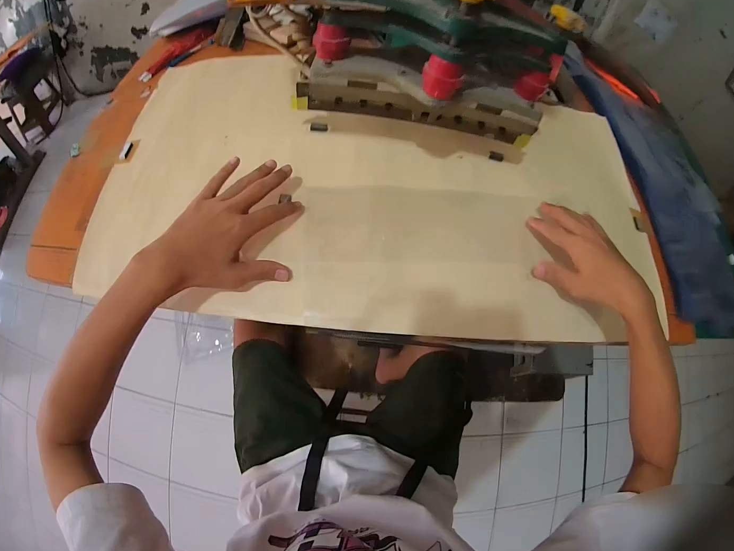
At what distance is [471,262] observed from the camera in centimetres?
36.4

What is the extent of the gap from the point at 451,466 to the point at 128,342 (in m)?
0.533

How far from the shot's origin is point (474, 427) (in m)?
1.135

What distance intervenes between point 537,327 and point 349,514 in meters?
0.316

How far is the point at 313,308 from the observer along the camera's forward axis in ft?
1.063

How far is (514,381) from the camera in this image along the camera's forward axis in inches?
46.45

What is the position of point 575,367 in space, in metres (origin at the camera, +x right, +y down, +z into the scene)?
(0.805, 0.348, 1.046)

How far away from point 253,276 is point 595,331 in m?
0.422

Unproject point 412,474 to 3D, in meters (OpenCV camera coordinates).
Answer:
(0.069, 0.296, 0.423)

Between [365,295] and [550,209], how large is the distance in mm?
259

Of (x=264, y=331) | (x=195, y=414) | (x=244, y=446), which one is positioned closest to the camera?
(x=244, y=446)

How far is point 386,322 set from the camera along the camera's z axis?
1.067 ft

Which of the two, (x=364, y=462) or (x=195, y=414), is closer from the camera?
(x=364, y=462)

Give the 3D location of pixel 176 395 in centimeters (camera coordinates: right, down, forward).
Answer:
(-72.3, 44.7, 102.9)

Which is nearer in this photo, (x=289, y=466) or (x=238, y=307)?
(x=238, y=307)

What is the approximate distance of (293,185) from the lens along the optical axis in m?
0.378

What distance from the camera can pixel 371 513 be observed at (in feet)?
1.028

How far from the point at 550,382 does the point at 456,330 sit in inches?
46.69

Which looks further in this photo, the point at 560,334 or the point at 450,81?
the point at 560,334

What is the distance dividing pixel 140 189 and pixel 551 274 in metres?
0.550

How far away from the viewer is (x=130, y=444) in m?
0.903

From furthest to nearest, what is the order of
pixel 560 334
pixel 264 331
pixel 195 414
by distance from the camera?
pixel 195 414, pixel 264 331, pixel 560 334

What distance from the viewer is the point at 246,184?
313 millimetres
